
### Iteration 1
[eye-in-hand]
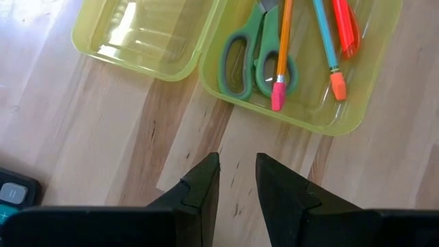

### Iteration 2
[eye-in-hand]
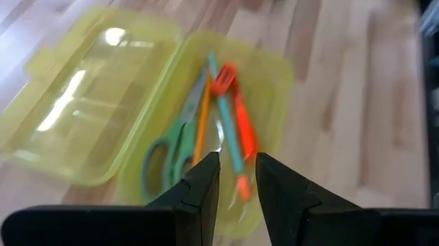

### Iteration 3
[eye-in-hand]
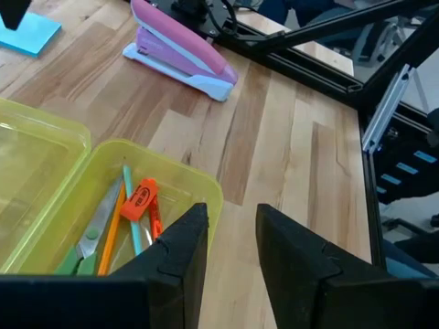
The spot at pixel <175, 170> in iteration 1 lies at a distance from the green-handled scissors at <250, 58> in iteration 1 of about 0.132 m.
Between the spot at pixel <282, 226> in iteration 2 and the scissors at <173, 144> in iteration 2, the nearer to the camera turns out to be the spot at pixel <282, 226> in iteration 2.
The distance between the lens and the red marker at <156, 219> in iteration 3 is 0.299 m.
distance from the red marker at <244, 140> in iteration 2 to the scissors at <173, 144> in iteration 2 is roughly 0.083 m
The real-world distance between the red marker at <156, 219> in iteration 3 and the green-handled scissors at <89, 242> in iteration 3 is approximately 0.066 m.
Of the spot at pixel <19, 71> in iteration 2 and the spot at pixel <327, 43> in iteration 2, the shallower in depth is the spot at pixel <19, 71> in iteration 2.
